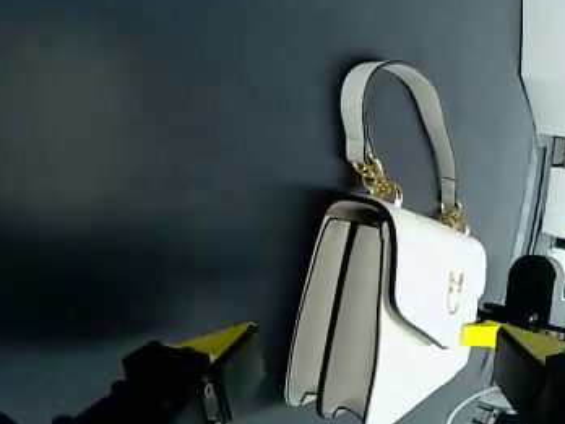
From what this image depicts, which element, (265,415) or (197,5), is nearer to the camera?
(197,5)

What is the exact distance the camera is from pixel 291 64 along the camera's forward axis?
0.547 ft

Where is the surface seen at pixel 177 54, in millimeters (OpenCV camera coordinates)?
(-47, -63, 127)

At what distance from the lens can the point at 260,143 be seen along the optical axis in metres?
0.17

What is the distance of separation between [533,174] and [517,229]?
0.804ft

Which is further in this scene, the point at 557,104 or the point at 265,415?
the point at 557,104

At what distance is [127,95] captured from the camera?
117mm

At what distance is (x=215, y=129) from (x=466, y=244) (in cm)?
22.1

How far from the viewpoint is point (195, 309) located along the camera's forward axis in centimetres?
15.4

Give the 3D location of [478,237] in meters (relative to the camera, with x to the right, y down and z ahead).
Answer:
(0.281, 0.039, 0.440)

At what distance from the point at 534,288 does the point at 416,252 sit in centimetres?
25.8

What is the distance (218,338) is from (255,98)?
0.11 metres

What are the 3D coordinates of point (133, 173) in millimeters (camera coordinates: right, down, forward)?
(-59, -15, 126)

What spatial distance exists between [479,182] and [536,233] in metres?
1.01

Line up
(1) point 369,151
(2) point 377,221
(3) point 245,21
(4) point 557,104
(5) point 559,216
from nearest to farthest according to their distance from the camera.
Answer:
(3) point 245,21 < (2) point 377,221 < (1) point 369,151 < (4) point 557,104 < (5) point 559,216

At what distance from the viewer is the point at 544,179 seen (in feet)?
3.54

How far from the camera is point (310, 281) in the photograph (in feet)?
0.64

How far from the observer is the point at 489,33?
0.37 metres

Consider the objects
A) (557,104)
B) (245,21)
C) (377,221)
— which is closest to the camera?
(245,21)

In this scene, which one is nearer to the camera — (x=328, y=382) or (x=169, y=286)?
(x=169, y=286)

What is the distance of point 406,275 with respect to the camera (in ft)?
0.58

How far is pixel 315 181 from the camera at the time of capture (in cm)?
19.5

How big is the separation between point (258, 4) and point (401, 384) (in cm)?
23.1
